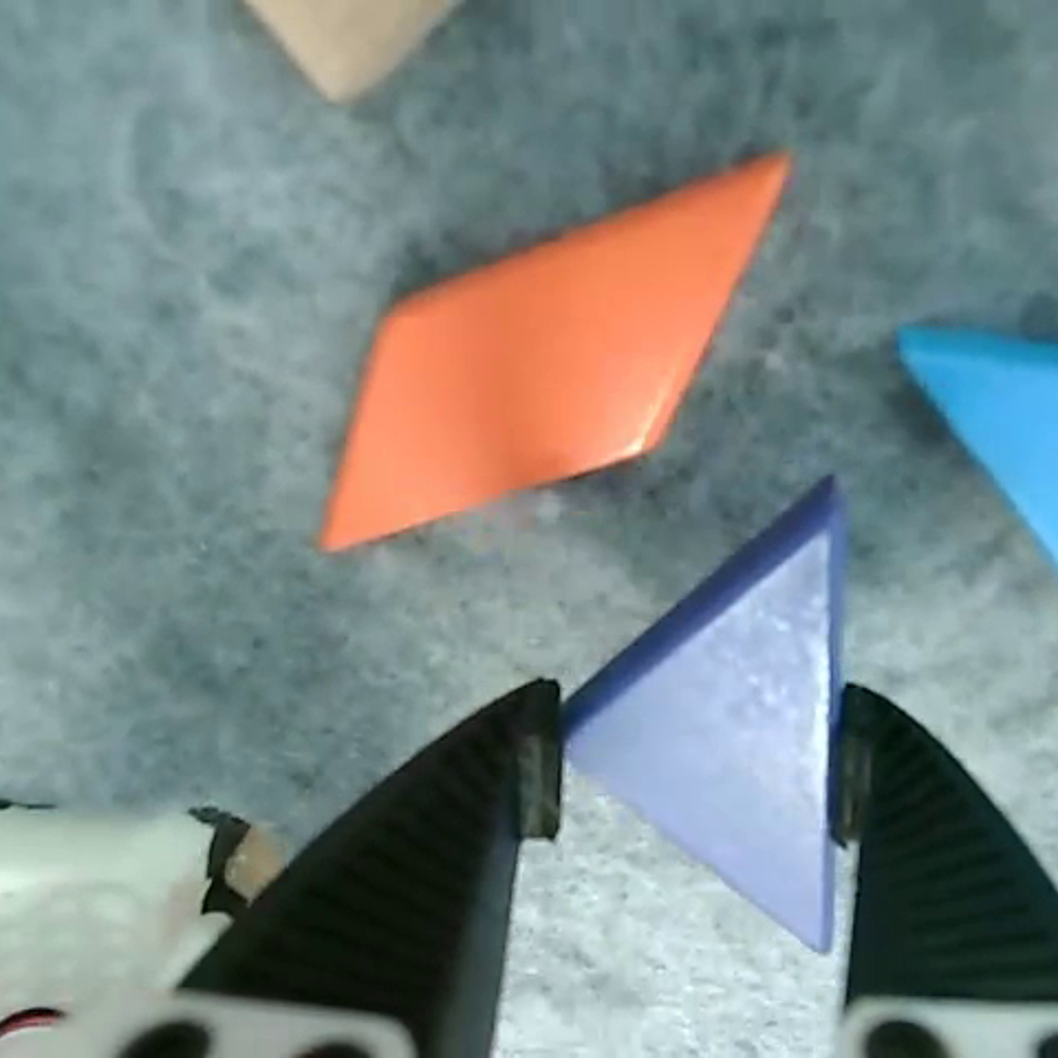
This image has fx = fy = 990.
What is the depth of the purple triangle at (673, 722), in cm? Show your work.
Physical span ≈ 3.2 cm
Edges: (564, 728), (842, 713)
Span in the image = √((842 - 564)² + (728 - 713)²) = 278 px
Depth = focal length · physical span / span in the image = 990 · 3.2 / 278 = 11.4 cm
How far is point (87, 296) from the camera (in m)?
0.126
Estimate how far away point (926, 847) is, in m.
0.095
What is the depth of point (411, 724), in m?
0.155
